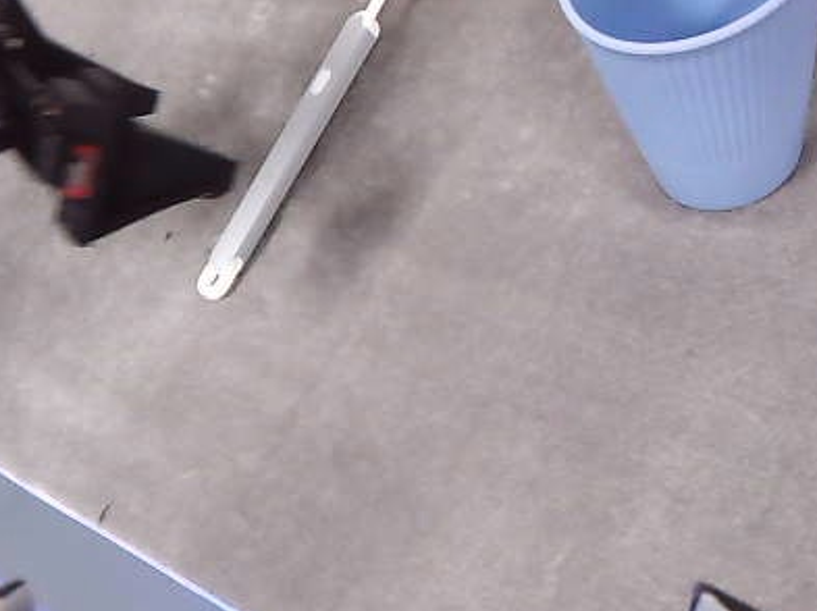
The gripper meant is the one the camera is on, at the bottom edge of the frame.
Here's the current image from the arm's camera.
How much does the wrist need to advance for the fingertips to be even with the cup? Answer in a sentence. The along-axis distance from the fingertips to the cup works out to 19.0 centimeters.
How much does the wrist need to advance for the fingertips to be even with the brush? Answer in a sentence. The along-axis distance from the fingertips to the brush works out to 38.4 centimeters.
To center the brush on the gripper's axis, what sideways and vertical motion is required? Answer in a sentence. To line the gripper up with the brush, it should move 3.3 centimeters to the left and 3.7 centimeters up.
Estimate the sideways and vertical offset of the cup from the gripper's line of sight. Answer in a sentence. Lining up the fingers on the cup means moving them 10.1 centimeters to the right and 7.4 centimeters up.
